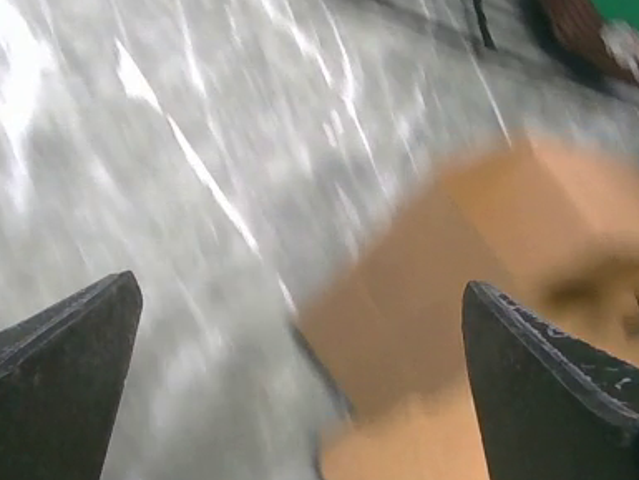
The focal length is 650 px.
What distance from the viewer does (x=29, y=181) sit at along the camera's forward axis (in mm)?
220

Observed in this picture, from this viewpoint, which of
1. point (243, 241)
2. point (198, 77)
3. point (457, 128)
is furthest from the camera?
point (457, 128)

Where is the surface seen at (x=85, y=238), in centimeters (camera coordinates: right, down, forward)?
(-8.0, -0.1, 22.2)

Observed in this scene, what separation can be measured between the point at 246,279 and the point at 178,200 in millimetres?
40

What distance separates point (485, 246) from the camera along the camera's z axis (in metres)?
0.190

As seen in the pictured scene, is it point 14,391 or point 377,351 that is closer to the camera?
point 14,391

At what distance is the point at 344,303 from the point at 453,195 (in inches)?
2.32

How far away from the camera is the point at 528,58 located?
0.414 m

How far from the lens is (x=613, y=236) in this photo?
0.624 feet

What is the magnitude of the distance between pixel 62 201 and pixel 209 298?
0.200 feet

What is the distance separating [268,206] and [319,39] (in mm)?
107

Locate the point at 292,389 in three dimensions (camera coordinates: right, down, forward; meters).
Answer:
(-0.010, 0.054, 0.238)

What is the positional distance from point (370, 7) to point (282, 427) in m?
0.234

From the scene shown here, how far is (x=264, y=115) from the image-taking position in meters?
0.284

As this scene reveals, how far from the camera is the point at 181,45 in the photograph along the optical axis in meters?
0.277

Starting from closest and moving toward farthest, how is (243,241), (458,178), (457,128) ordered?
1. (458,178)
2. (243,241)
3. (457,128)

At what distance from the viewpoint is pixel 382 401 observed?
0.228 metres

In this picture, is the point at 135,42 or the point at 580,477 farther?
the point at 135,42

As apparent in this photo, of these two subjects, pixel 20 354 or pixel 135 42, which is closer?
pixel 20 354

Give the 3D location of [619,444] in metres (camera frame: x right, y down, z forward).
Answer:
(0.033, 0.022, 0.072)

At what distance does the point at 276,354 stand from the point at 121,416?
59mm

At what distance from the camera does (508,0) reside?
1.417 ft

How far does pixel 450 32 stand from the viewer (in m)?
0.383
